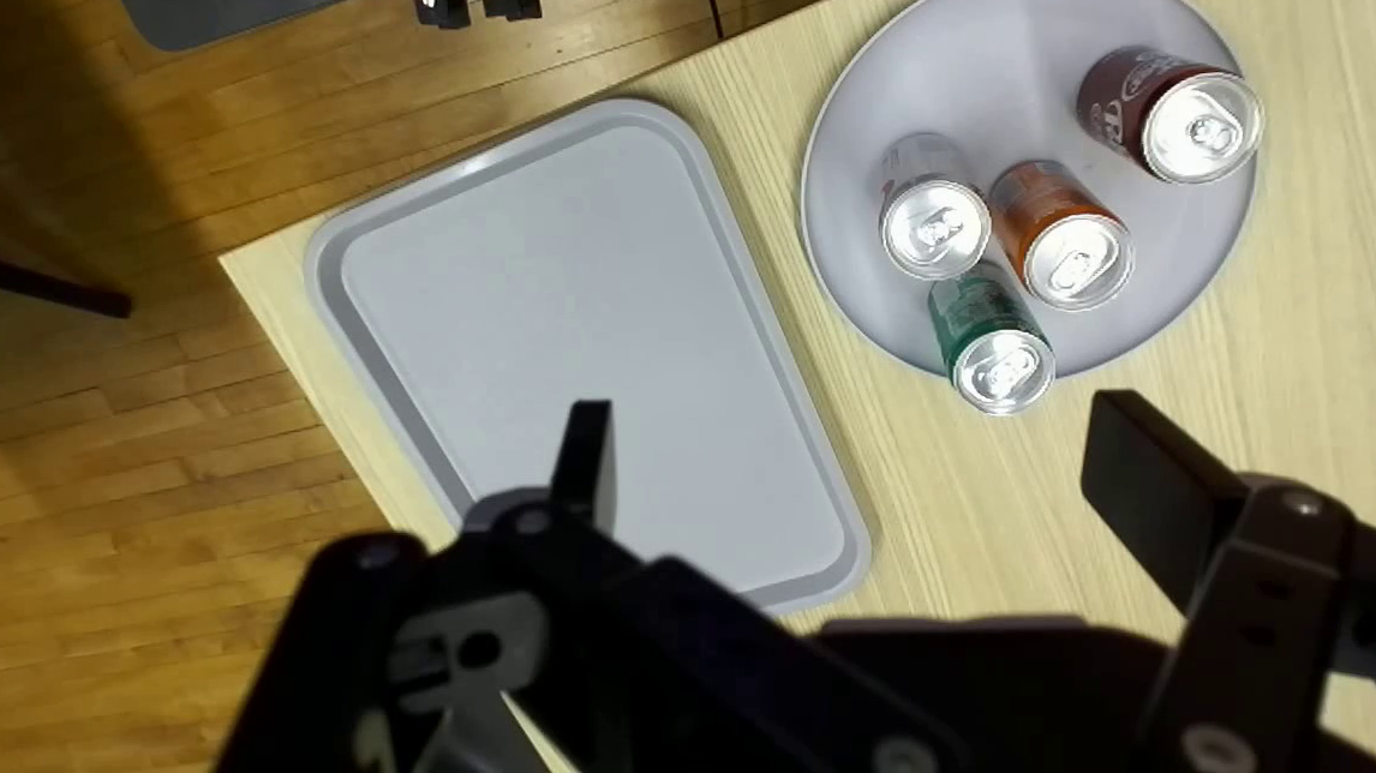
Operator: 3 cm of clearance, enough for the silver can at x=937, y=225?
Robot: no
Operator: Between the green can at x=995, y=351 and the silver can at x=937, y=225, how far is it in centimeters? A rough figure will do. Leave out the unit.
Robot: 8
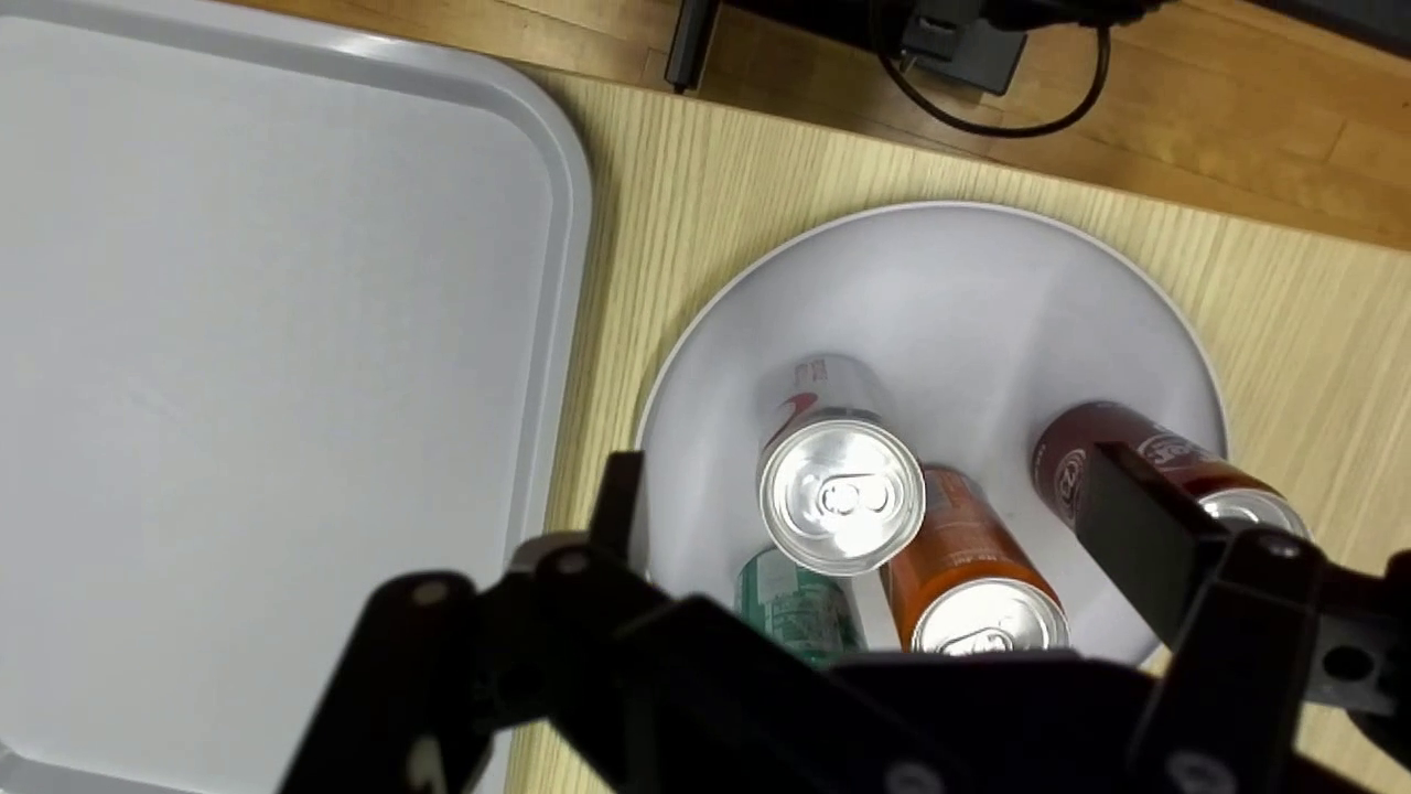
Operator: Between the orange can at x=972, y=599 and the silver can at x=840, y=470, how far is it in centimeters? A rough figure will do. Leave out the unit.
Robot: 7
